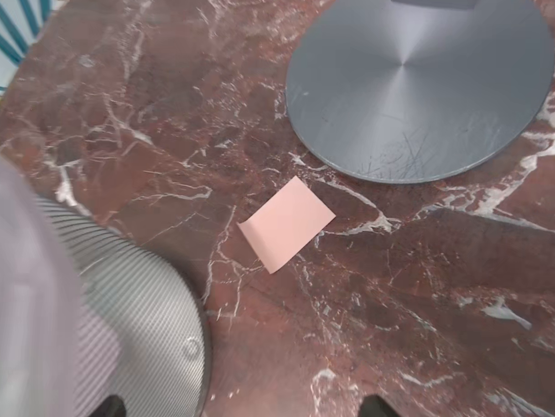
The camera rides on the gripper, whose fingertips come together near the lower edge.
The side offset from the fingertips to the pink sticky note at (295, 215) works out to 4.5 centimetres right.
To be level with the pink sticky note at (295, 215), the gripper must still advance 18.4 centimetres.
